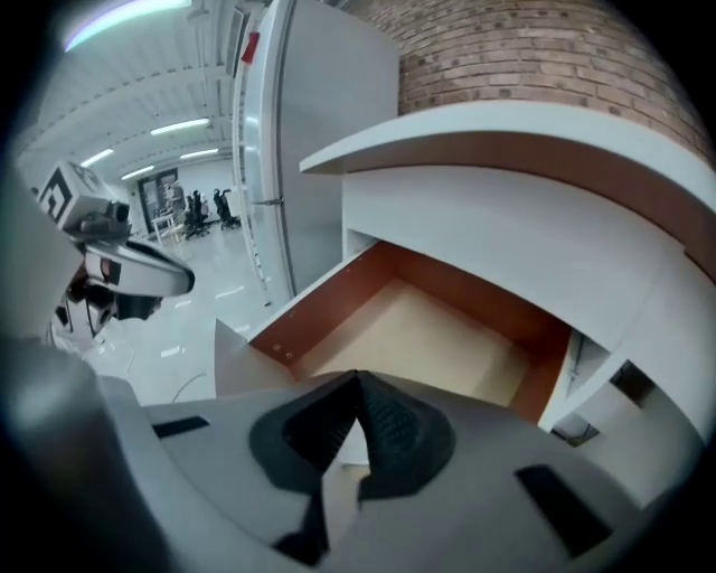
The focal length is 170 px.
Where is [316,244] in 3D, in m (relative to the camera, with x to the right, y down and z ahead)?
(-0.160, -0.159, 0.588)

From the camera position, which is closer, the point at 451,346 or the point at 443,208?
the point at 443,208

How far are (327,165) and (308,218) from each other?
1.364 ft

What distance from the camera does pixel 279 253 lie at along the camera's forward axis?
0.521 m

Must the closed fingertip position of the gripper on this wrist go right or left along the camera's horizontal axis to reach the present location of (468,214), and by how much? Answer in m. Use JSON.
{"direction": "right", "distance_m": 0.083}

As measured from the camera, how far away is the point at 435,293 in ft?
0.910

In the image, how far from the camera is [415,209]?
0.138m

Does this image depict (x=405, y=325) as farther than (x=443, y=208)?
Yes

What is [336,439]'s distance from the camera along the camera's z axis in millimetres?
83

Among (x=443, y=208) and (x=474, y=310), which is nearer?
(x=443, y=208)

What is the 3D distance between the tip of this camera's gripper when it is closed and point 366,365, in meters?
0.151

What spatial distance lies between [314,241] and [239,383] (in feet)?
1.689

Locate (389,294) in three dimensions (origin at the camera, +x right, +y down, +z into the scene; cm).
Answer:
(5.7, 1.2, 32.0)

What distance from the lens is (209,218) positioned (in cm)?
296.3

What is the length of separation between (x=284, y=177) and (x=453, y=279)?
0.510 meters

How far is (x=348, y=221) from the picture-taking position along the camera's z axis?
238 mm

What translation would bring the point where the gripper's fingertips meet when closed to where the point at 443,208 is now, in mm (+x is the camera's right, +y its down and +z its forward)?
(71, -115, 8)

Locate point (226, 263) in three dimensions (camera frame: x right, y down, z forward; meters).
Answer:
(-1.666, -0.313, 1.770)

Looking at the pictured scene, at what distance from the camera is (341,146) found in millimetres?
106

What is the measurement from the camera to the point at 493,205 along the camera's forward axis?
83 millimetres

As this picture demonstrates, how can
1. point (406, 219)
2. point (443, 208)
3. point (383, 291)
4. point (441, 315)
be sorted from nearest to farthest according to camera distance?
point (443, 208)
point (406, 219)
point (441, 315)
point (383, 291)

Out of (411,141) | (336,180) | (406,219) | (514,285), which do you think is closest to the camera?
(411,141)

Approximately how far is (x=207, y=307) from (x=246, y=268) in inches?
22.58

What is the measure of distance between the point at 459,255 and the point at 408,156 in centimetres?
8.3

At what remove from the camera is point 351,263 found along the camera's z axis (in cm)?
26.1

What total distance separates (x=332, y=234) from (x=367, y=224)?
441mm

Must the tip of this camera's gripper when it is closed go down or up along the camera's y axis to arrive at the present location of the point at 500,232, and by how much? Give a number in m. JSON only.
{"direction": "up", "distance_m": 0.089}
